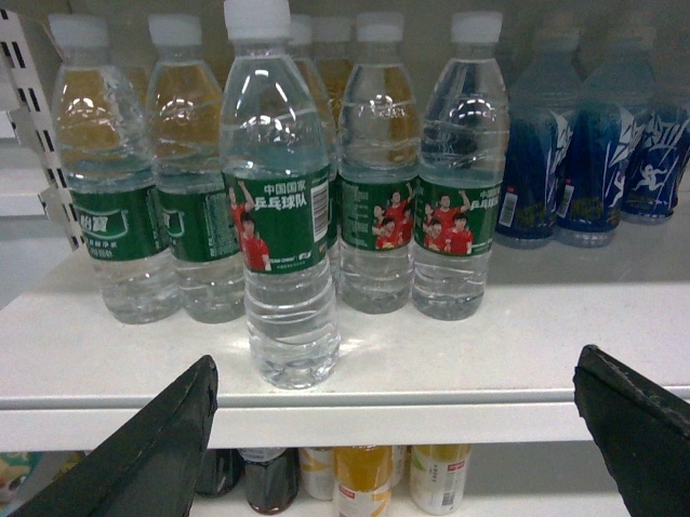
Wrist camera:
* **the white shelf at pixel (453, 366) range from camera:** 31.3 cm
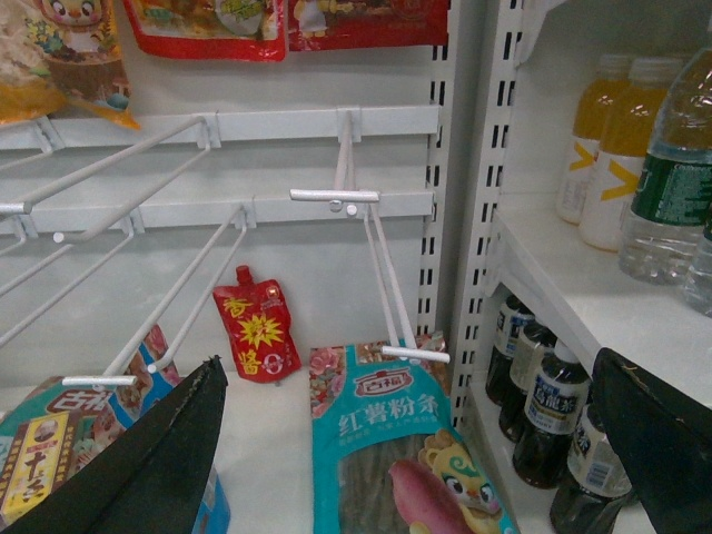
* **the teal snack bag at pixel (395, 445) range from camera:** 50.1 cm
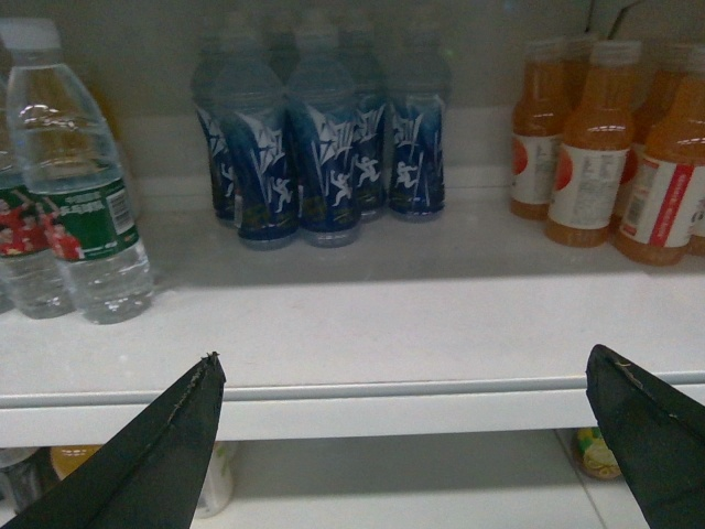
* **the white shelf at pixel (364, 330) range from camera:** 36.2 cm
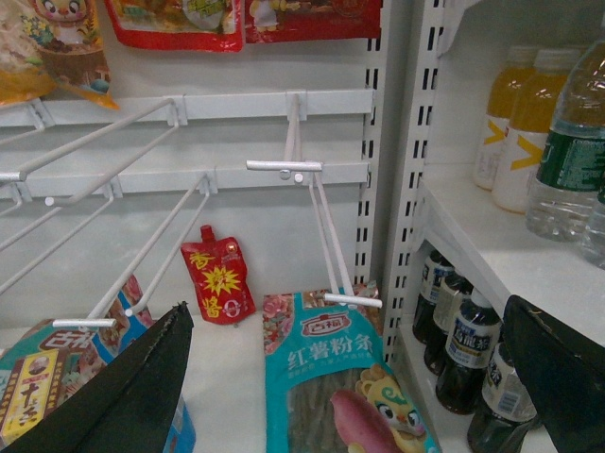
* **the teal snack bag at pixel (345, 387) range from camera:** 48.5 cm
